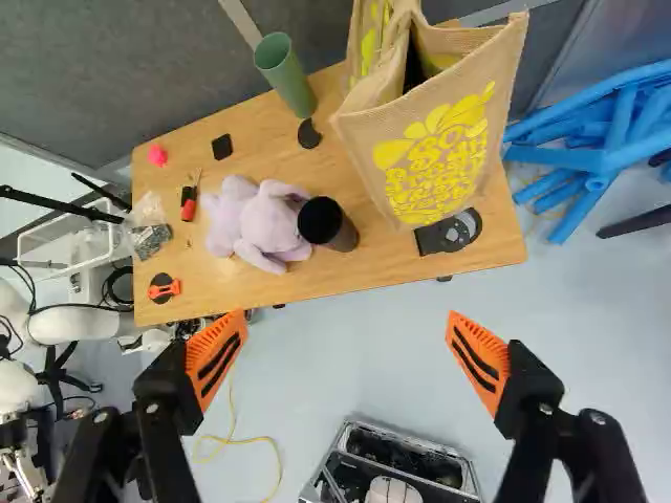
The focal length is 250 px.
Give me the depth of the green cup at (286, 72).
A. 53.9 centimetres
B. 87.0 centimetres
C. 33.4 centimetres
A

What's the distance to the black cup at (327, 225) from the camera position?
A. 55.3 centimetres
B. 25.3 centimetres
A

What distance is the wooden table at (367, 282) from the camera at?
A. 32.1 centimetres
B. 59.0 centimetres
B

How much more distant than the surface at (554, 438) is the lilac plush toy at (262, 222)?
A. 39.8 centimetres
B. 166.8 centimetres
C. 81.5 centimetres
D. 19.4 centimetres
A

Between the surface at (105, 350) and the surface at (90, 329), which is nearer the lens?
A. the surface at (90, 329)
B. the surface at (105, 350)
A

Estimate how far the green cup at (286, 72) lies from the lilac plush toy at (262, 222) in the physical scene.
A. 118.1 centimetres
B. 18.2 centimetres
C. 33.9 centimetres
D. 63.3 centimetres
C

Compare the depth of the surface at (541, 274) and the surface at (454, 149); which is closer to the camera?
A. the surface at (541, 274)
B. the surface at (454, 149)
B

Say the depth of the surface at (545, 246).
A. 55.2 centimetres
B. 227.7 centimetres
C. 112.1 centimetres
D. 462.2 centimetres
C

